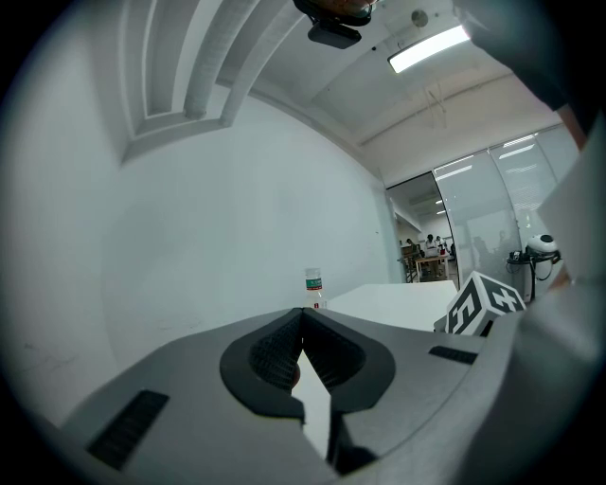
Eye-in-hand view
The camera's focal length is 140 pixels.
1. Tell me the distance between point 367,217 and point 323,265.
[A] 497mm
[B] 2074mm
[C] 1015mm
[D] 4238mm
[C] 1015mm
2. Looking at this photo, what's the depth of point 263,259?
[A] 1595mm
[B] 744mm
[B] 744mm
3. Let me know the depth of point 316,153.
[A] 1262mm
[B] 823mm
[A] 1262mm
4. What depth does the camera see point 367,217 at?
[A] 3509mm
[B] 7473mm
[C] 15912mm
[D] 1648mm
[D] 1648mm
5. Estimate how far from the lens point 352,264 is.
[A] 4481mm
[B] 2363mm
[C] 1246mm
[C] 1246mm
